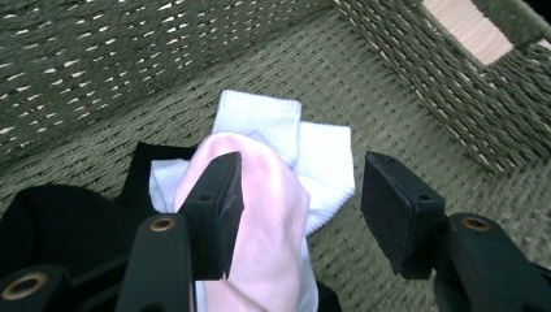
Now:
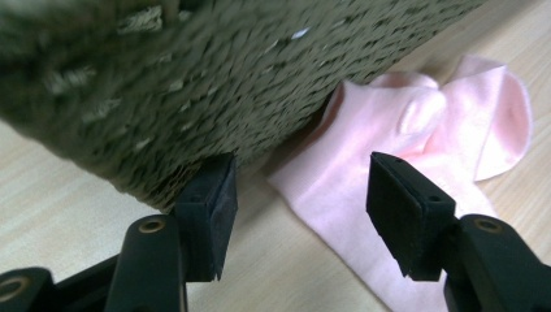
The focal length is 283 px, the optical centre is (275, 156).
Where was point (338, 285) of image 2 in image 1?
out of view
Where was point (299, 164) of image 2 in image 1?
out of view
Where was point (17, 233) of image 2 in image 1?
out of view
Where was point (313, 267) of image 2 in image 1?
out of view
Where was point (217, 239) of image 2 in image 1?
on the gripper
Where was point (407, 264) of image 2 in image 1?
on the gripper
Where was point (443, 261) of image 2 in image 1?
on the gripper
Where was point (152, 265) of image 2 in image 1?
on the gripper
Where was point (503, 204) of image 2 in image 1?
out of view
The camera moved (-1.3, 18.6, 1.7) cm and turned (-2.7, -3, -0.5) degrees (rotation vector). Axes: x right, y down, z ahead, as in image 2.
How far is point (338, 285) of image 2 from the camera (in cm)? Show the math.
Match in image 1: out of view, so can't triangulate
Estimated depth ≈ 14.1 cm
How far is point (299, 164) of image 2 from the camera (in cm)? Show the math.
Match in image 1: out of view, so can't triangulate
Estimated depth ≈ 14.5 cm
